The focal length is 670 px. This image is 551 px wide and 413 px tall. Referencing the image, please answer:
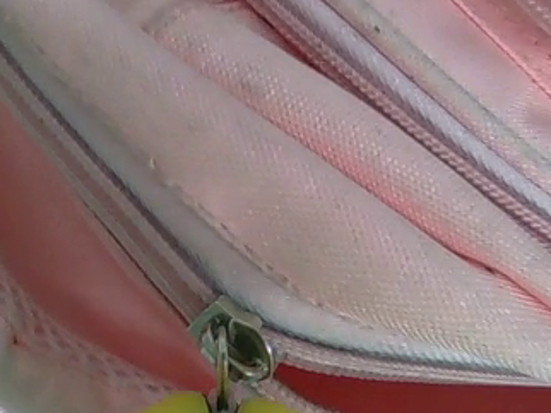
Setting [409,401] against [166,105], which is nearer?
[166,105]

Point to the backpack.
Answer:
(367,117)

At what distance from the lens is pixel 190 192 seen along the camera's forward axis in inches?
3.69

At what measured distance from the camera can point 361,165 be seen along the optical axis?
0.10m

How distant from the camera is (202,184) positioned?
0.09 m

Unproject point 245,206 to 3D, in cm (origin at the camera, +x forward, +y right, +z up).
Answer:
(9.5, -0.4, 0.0)

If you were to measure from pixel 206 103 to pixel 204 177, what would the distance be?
1.1 centimetres

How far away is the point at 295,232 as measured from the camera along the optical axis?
0.314 ft

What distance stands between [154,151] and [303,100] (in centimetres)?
2.3

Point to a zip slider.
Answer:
(233, 338)

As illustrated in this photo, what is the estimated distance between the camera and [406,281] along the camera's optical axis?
0.318 ft

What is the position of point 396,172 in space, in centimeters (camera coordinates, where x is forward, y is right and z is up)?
(10.0, 1.8, 0.5)

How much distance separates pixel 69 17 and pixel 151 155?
2.3cm

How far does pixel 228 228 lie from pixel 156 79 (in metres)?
0.02

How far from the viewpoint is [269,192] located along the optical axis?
96mm

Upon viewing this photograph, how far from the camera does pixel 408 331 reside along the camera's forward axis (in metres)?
0.10

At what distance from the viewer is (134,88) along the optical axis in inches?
3.64
